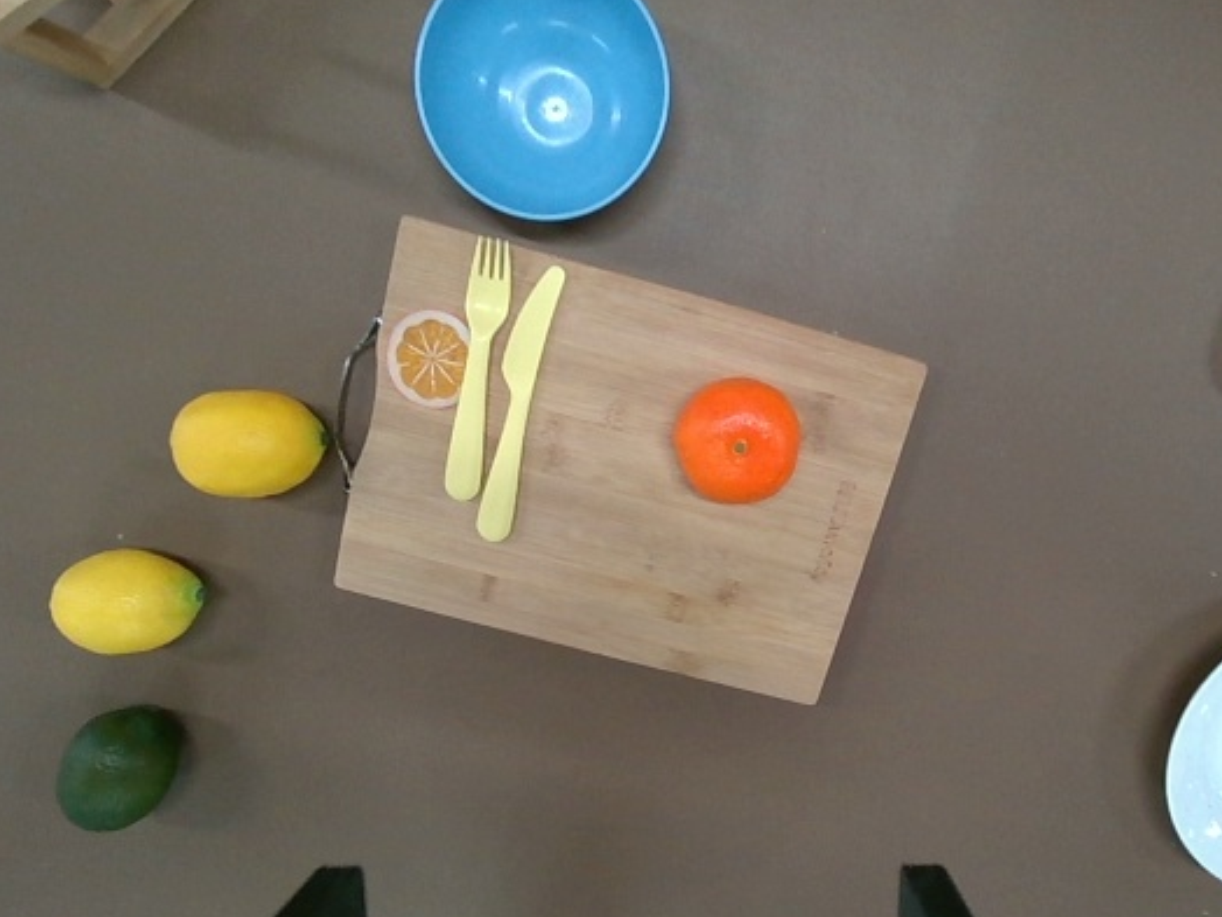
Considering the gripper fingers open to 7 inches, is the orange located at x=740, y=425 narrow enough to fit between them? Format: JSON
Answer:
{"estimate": true}
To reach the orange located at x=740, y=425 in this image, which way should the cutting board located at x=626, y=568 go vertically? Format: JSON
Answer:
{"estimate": "up"}
